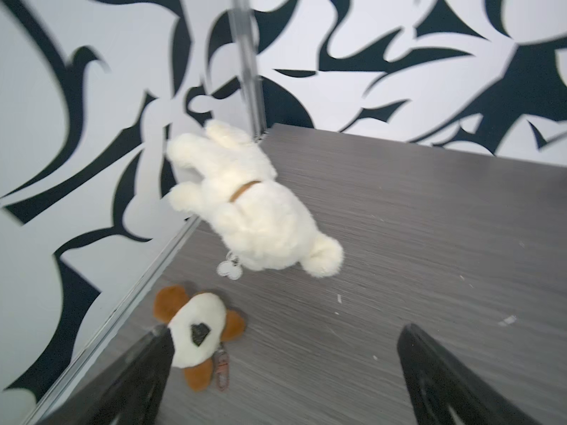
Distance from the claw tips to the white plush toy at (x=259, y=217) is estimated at 17.3 centimeters.
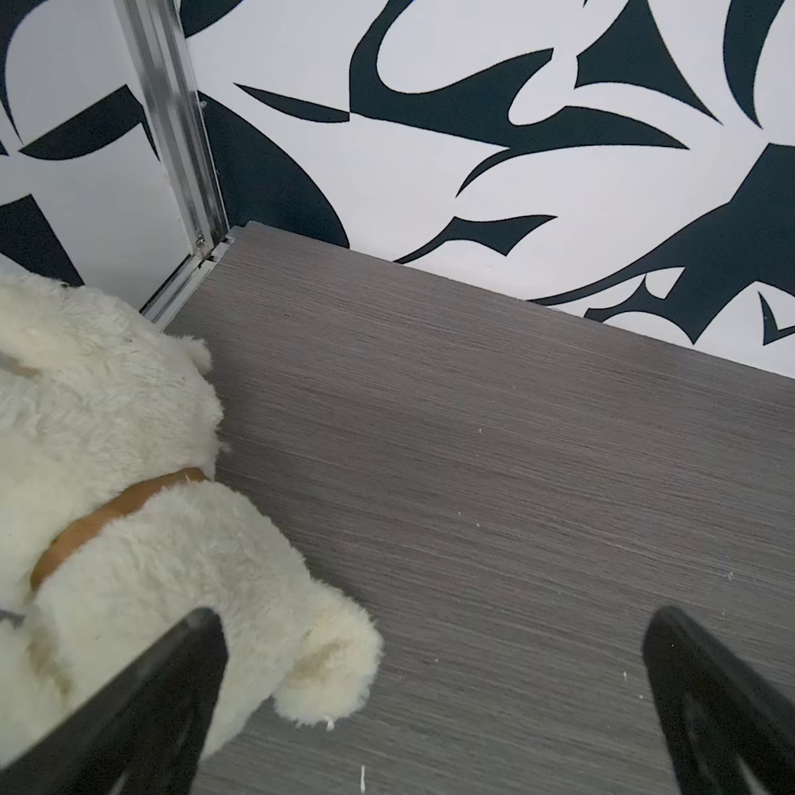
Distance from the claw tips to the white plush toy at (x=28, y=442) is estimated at 19.8 centimeters.
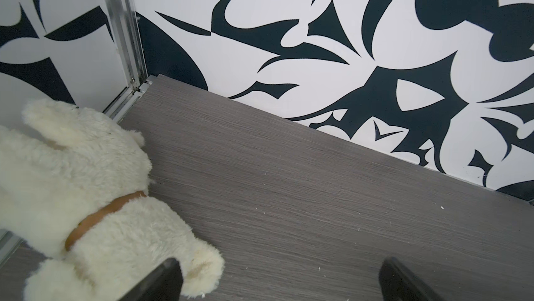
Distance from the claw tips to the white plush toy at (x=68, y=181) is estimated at 22.9 centimeters.
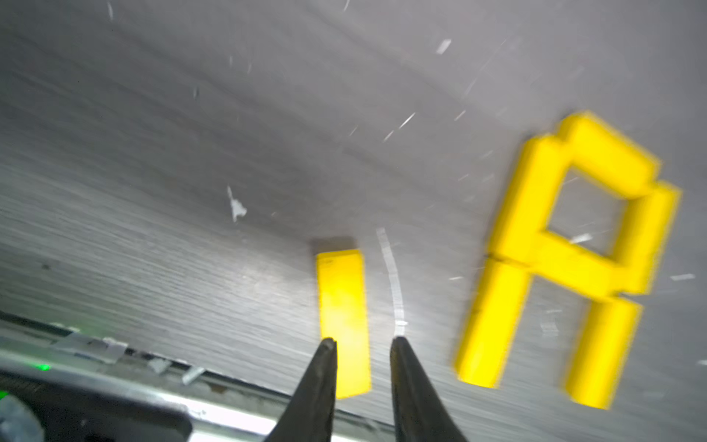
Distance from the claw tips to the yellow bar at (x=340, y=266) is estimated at 6.0 centimeters.
